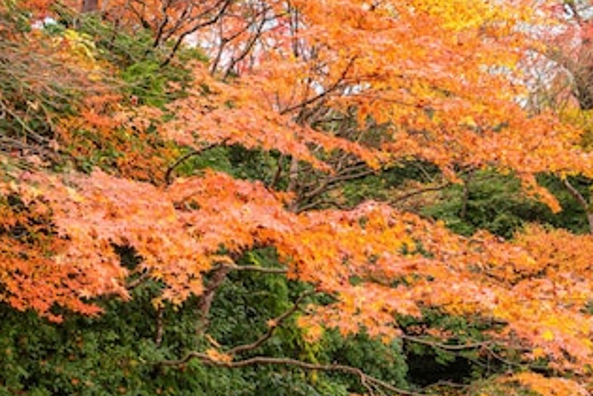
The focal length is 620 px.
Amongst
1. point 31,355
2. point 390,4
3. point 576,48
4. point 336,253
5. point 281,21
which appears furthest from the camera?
point 576,48

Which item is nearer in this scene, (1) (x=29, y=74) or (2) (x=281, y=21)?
(1) (x=29, y=74)

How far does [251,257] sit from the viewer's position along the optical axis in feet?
26.7

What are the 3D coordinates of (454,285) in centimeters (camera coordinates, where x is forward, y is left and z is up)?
(445, -117, -64)

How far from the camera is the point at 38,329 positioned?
551 centimetres

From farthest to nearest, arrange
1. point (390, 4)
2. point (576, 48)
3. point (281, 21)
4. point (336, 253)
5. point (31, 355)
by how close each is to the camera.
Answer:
point (576, 48) → point (281, 21) → point (390, 4) → point (31, 355) → point (336, 253)

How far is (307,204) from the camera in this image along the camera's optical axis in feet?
22.4

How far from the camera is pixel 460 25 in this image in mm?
6975

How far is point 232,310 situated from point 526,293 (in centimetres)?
460

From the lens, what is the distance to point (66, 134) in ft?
20.4

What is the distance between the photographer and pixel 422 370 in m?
12.1

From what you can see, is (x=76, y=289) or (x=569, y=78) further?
(x=569, y=78)

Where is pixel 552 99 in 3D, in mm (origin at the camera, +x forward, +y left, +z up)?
(13402, -5704, 2211)

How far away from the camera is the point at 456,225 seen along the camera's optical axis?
46.1 ft

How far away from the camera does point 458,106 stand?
19.1ft

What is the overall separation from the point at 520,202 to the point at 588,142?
2.07 m

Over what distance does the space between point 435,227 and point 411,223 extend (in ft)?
0.76

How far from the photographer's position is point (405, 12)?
6.56m

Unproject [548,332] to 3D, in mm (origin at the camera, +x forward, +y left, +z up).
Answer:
(4069, -1744, -929)

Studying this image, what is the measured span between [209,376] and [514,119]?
4529 mm

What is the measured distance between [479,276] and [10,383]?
3928 millimetres

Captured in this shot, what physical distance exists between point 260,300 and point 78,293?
375 cm

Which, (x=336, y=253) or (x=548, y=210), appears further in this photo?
(x=548, y=210)
